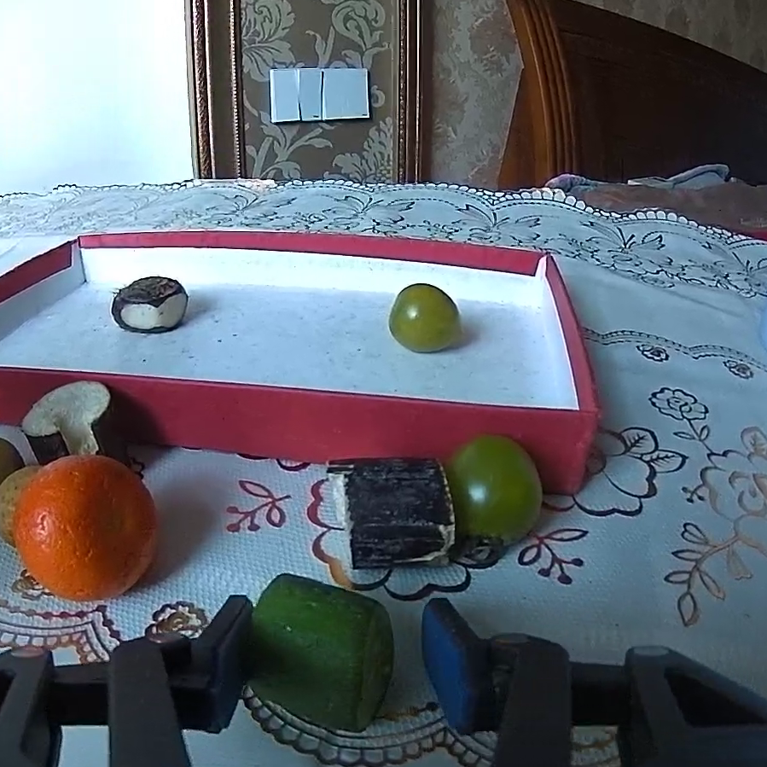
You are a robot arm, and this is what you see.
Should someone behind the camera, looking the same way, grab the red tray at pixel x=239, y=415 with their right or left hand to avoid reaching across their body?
left

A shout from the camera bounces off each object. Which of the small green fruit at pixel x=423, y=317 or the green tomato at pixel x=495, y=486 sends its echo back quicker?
the green tomato

